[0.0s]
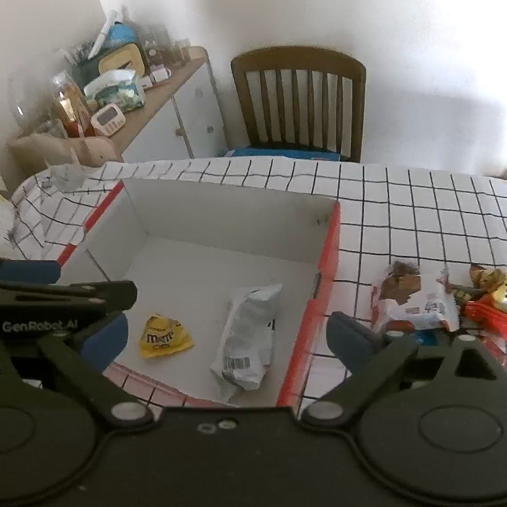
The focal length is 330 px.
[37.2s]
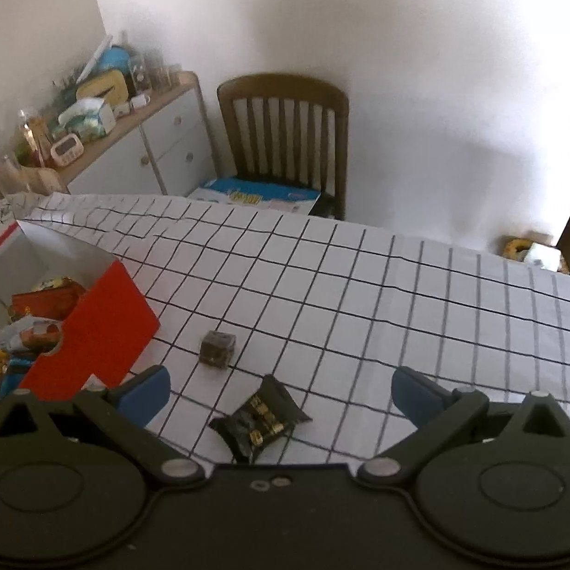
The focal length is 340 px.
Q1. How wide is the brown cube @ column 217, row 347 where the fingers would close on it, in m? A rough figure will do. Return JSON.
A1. {"answer_m": 0.03}

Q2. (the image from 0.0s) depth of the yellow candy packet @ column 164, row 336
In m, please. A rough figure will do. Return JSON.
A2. {"answer_m": 0.33}

